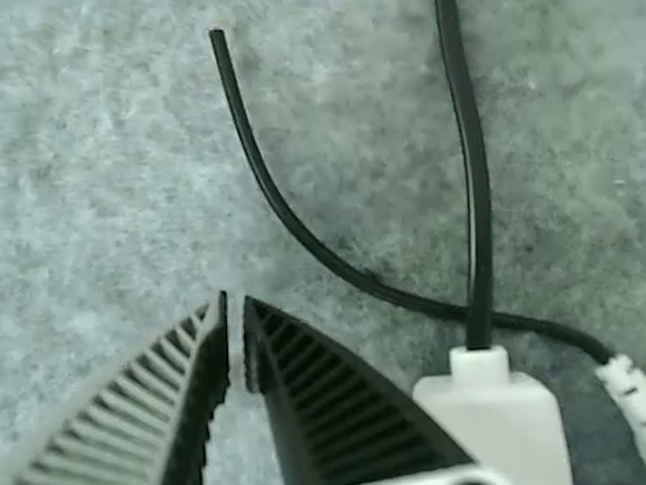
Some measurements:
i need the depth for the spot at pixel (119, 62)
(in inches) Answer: 5.6 inches
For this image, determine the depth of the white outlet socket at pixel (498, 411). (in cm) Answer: 12.2 centimetres
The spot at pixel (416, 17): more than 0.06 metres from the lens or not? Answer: Yes
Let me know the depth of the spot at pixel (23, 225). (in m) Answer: 0.142 metres
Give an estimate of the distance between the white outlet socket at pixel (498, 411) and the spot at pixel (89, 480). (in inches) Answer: 3.0 inches
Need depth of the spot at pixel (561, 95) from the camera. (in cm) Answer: 13.8 centimetres
